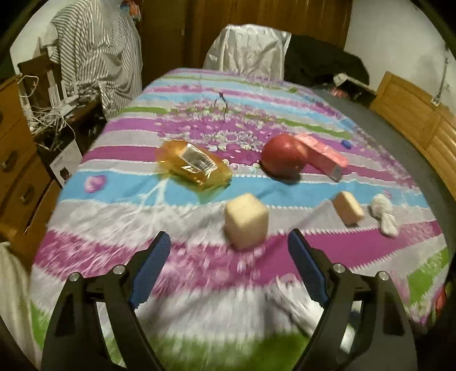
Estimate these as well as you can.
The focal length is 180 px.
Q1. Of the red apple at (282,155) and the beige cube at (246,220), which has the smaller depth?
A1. The beige cube.

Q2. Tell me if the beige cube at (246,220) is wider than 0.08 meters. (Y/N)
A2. N.

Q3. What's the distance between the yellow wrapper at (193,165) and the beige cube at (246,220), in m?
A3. 0.109 meters.

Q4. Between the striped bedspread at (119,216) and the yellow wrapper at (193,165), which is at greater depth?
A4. The yellow wrapper.

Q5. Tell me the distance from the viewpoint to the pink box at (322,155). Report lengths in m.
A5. 0.312 meters.

